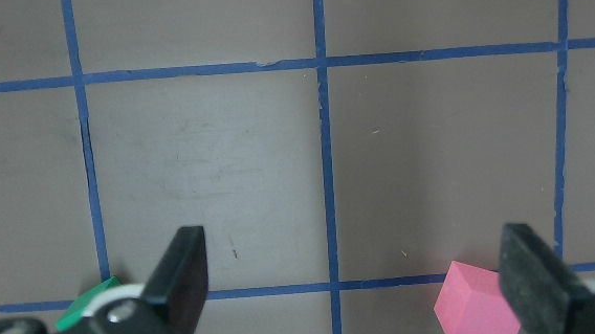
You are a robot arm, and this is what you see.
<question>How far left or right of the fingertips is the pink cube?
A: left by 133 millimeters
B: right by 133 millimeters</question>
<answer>B</answer>
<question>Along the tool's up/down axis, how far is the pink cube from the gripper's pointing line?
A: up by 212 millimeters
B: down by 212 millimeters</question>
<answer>B</answer>
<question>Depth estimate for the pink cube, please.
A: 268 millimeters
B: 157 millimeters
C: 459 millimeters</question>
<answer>C</answer>
